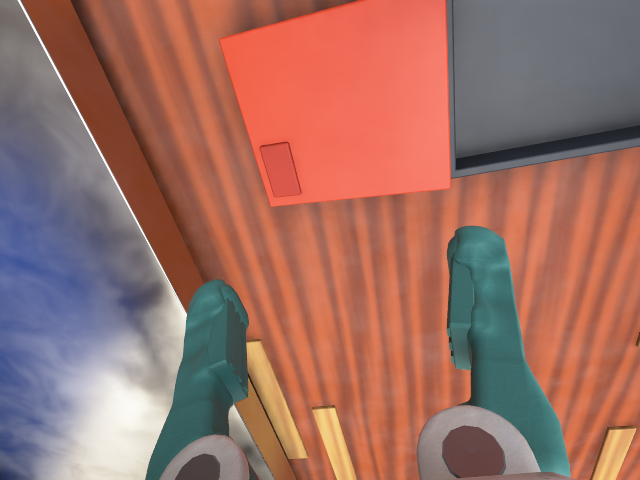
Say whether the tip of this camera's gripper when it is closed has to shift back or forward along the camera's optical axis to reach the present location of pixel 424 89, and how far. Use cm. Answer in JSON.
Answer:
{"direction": "forward", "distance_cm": 12.0}

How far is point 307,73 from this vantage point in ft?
0.832

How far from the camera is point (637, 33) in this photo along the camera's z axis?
0.254 meters

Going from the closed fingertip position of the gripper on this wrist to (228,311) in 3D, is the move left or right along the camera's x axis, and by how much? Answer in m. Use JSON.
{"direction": "left", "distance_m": 0.037}

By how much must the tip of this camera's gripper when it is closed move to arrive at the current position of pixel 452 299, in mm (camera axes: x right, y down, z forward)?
(26, 1, -35)

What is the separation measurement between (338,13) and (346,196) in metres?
0.133

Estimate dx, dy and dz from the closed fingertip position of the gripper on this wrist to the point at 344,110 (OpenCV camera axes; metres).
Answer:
(0.012, -0.112, 0.139)

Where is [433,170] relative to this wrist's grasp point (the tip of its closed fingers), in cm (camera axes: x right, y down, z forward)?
(8.2, -6.8, 14.8)

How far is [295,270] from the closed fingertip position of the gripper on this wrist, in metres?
0.272

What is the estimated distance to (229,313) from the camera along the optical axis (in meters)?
0.112

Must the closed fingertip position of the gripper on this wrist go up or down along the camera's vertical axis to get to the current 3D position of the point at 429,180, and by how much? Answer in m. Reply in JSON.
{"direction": "up", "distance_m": 0.061}

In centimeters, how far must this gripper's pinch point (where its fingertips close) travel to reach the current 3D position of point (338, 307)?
30.2

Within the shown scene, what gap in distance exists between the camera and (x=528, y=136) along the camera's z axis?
0.970ft

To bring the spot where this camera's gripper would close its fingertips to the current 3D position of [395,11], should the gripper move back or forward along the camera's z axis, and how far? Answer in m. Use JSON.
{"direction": "forward", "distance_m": 0.100}

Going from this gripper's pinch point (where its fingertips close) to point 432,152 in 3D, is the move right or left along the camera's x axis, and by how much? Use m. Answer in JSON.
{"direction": "right", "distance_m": 0.079}

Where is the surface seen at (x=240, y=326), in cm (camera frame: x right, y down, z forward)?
(-2.7, 2.9, 11.7)

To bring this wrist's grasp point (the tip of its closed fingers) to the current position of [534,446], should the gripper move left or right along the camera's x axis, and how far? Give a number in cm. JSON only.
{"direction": "right", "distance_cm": 2.8}

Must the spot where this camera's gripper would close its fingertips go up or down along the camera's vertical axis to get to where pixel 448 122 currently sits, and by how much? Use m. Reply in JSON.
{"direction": "up", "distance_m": 0.099}

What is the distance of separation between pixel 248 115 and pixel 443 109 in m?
0.151

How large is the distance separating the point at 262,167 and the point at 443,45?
16.5 centimetres
